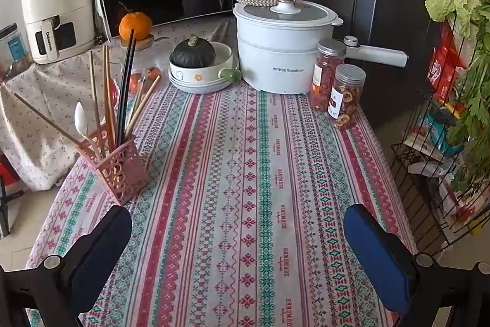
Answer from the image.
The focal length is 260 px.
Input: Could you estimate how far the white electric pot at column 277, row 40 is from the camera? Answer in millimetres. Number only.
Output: 463
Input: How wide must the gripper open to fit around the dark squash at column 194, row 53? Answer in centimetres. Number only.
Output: 9.7
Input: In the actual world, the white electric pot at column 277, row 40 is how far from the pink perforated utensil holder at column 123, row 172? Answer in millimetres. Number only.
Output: 359
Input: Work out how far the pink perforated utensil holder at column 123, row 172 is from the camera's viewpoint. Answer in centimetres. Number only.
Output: 34.2
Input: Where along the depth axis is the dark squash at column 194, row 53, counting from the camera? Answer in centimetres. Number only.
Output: 53.6
